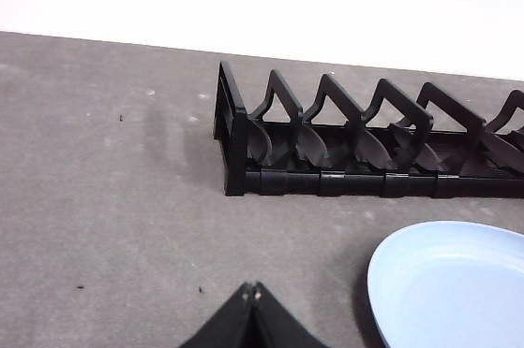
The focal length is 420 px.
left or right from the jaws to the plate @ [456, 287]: right
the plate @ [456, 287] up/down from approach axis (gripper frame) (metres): down: 0.084
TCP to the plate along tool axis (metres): 0.147
